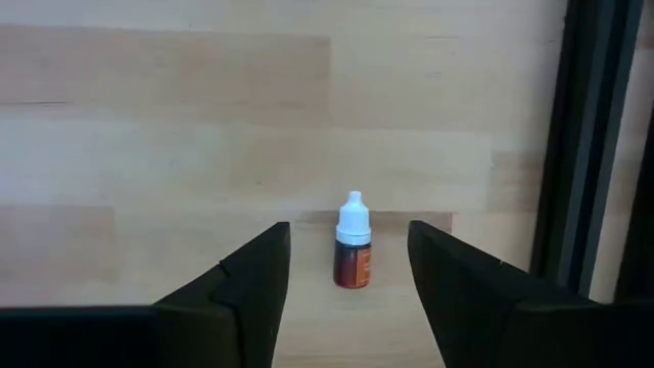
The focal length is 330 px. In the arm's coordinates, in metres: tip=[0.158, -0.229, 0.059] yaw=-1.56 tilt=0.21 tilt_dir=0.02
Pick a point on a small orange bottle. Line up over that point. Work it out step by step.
Small orange bottle: pixel (353, 229)
Where the gripper would land: (346, 199)
Gap right in the image ≈ 0.003 m
Gap up in the image ≈ -0.014 m
Image right, in the arm's axes = (cos(yaw), sin(yaw)) = (cos(-1.56), sin(-1.56)) = (0.011, -1.000)
Image up, in the arm's axes = (-sin(yaw), cos(yaw)) = (1.000, 0.011)
Move = gap right × image right + gap up × image up = 0.003 × (0.011, -1.000) + (-0.014) × (1.000, 0.011) = (-0.014, -0.003) m
Target = tip + move = (0.158, -0.229) + (-0.014, -0.003) = (0.144, -0.232) m
Distance to move = √((-0.014)² + (-0.003)²) = 0.014 m
Already lined up (within 0.02 m)? 0.014 < 0.02, so yes
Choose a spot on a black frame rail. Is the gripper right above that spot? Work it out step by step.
Black frame rail: pixel (603, 20)
Where the gripper would land: (346, 199)
Gap right in the image ≈ 0.115 m
Gap up in the image ≈ 0.085 m
Image right, in the arm's axes = (cos(yaw), sin(yaw)) = (cos(-1.56), sin(-1.56)) = (0.011, -1.000)
Image up, in the arm's axes = (-sin(yaw), cos(yaw)) = (1.000, 0.011)
Move = gap right × image right + gap up × image up = 0.115 × (0.011, -1.000) + 0.085 × (1.000, 0.011) = (0.086, -0.114) m
Target = tip + move = (0.158, -0.229) + (0.086, -0.114) = (0.244, -0.343) m
Distance to move = √(0.086² + (-0.114)²) = 0.143 m
Lined up (within 0.02 m)? 0.143 ≥ 0.02, so no
